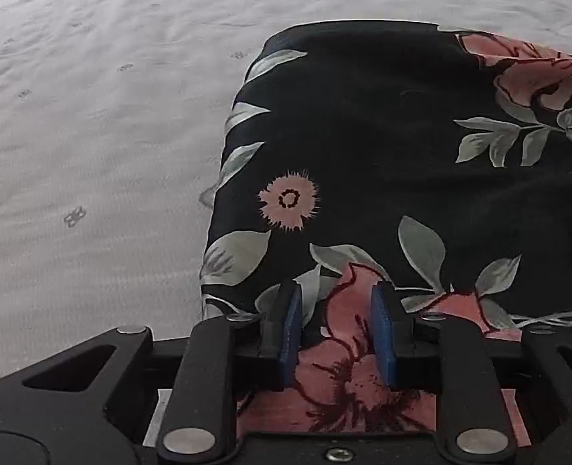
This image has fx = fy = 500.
How far away does the grey bed sheet located at <74, 55> sit from the point where this was shot?
(1) 15 inches
(2) 7 inches

(1) 15 inches

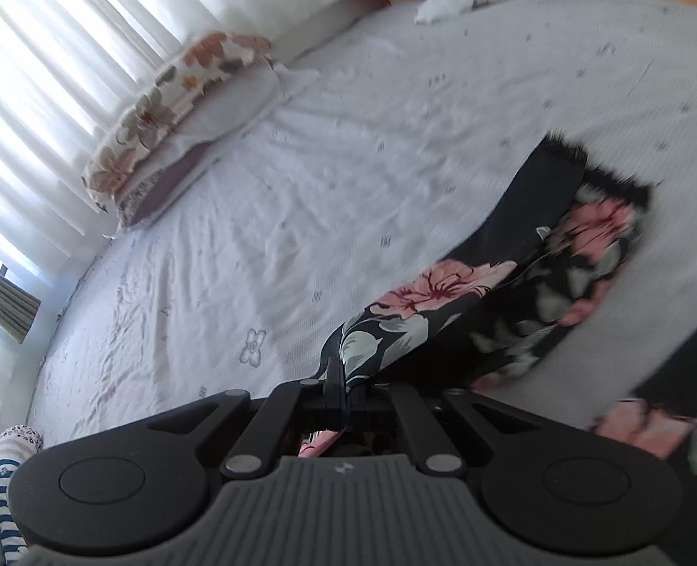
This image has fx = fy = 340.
How far away does point <247, 104> sit from the point where this was shot?
(1) 10 inches
(2) 63 inches
(3) 34 inches
(4) 19 inches

(3) 34 inches

